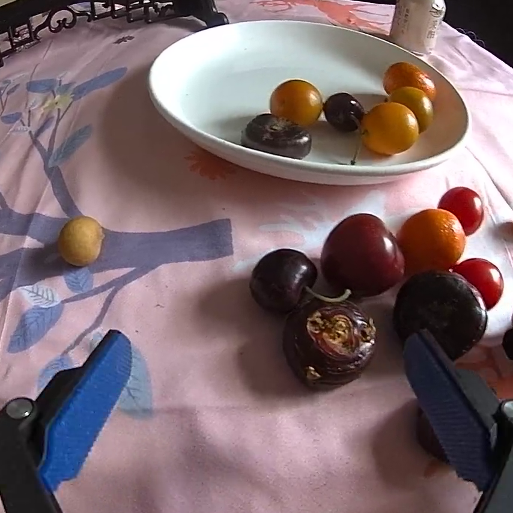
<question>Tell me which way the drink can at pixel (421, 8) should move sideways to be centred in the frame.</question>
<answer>Left</answer>
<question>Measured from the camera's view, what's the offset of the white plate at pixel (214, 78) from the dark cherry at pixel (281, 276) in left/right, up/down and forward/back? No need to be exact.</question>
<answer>5 centimeters to the left, 15 centimeters up and 14 centimeters forward</answer>
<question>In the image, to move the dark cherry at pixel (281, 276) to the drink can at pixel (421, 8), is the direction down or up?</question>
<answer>Up</answer>
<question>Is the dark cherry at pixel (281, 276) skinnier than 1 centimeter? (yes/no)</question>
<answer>No</answer>
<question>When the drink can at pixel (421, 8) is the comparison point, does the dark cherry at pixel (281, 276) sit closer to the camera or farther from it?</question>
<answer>Closer</answer>
